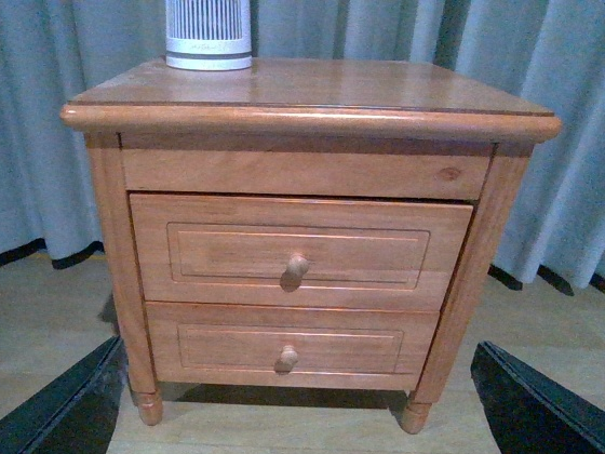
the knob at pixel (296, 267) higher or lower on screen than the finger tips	higher
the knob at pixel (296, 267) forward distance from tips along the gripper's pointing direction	13.6 inches
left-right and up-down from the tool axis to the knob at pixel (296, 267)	right 1.4 inches, down 7.0 inches
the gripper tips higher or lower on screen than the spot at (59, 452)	higher
